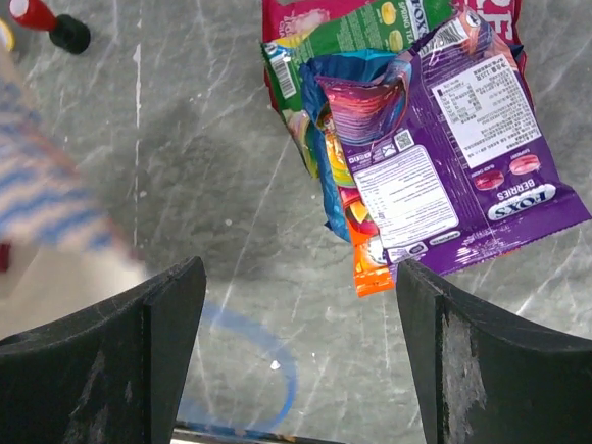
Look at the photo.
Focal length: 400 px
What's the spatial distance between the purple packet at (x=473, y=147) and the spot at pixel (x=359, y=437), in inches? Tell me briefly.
About 12.1 inches.
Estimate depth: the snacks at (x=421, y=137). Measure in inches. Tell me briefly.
The camera is 10.5 inches from the snacks at (x=421, y=137).
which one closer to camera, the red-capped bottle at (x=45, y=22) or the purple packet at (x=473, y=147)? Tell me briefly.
Closer: the purple packet
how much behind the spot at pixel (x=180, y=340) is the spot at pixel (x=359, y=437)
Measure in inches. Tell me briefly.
I'd say 11.1 inches.
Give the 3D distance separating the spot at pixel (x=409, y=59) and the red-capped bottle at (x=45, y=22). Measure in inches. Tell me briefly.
About 16.1 inches, straight-line.
